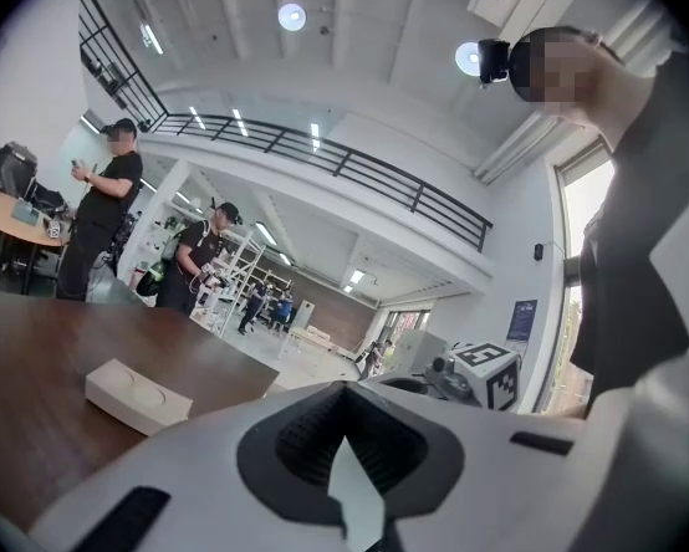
How far is the point at (x=325, y=326) from the point at (x=212, y=372), in metres?
4.96

Which one is deeper in the image, the point at (x=457, y=157) or the point at (x=212, y=372)?
point at (x=457, y=157)

When you look at this picture and think about how far things are from the camera, which would you say is nearer, the point at (x=325, y=326) or the point at (x=429, y=330)?
point at (x=429, y=330)

Tell me if the point at (x=236, y=368) is nearer to the camera than 0.5 m. True or false?
False

Distance from the point at (x=236, y=368) to the point at (x=429, y=330), in metres?
3.34

Which is at less depth: the point at (x=311, y=127) or the point at (x=193, y=173)?
point at (x=193, y=173)

